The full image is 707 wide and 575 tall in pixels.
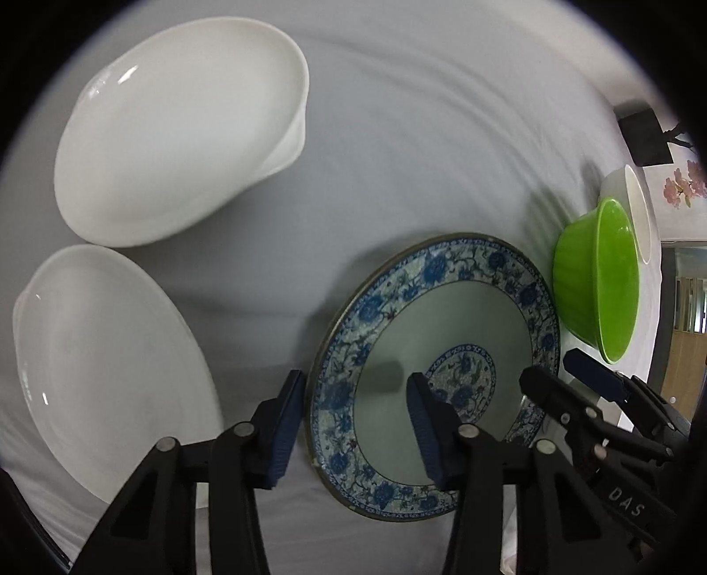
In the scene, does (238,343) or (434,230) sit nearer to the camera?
(238,343)

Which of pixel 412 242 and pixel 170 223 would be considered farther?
pixel 412 242

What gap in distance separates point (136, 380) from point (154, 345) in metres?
0.026

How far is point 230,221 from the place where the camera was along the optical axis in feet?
0.373

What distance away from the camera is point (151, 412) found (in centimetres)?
10.7

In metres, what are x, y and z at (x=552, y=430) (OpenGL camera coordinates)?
(0.191, -0.126, -0.188)

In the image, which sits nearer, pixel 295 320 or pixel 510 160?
pixel 295 320

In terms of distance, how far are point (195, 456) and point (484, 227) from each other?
0.180 metres

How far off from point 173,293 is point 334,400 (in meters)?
0.092

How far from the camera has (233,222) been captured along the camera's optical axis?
0.114 meters

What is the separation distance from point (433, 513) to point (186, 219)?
22.5cm

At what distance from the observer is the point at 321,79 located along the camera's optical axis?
0.383 ft

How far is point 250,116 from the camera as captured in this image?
109 mm

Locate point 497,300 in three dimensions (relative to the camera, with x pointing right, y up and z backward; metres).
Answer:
(0.086, 0.000, -0.147)

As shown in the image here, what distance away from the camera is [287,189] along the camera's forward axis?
119 millimetres

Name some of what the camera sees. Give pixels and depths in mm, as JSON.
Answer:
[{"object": "round blue-and-white floral ceramic plate", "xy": [442, 327], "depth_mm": 136}]

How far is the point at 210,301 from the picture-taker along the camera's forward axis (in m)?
0.114

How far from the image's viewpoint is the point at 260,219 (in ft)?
0.385
